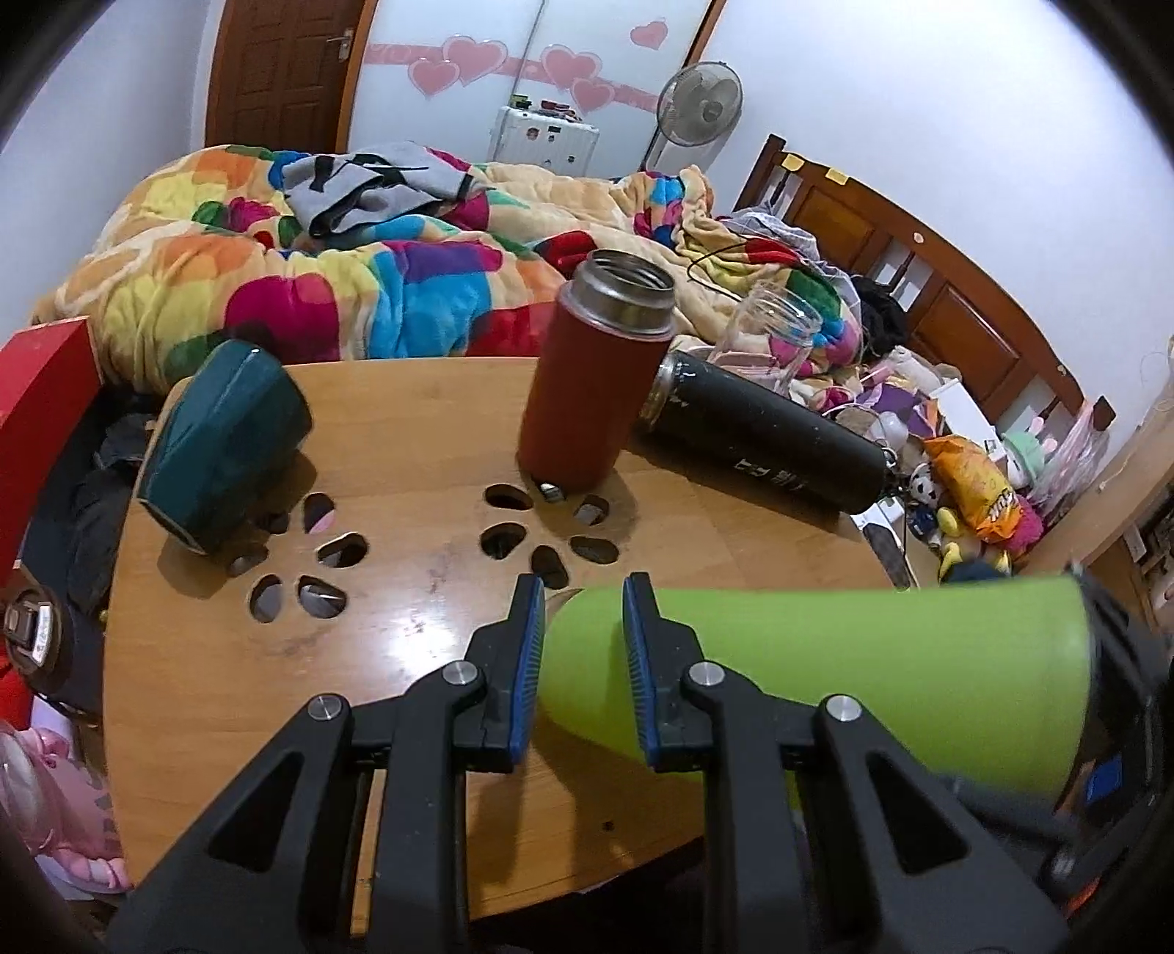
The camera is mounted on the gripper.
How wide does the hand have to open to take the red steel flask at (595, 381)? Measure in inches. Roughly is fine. 2 in
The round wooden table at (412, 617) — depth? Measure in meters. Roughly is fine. 0.19 m
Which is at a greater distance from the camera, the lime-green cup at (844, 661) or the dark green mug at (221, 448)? The dark green mug
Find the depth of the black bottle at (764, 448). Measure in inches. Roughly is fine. 11 in
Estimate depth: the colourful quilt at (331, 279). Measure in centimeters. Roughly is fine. 40 cm
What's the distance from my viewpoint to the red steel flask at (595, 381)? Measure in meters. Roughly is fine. 0.21 m
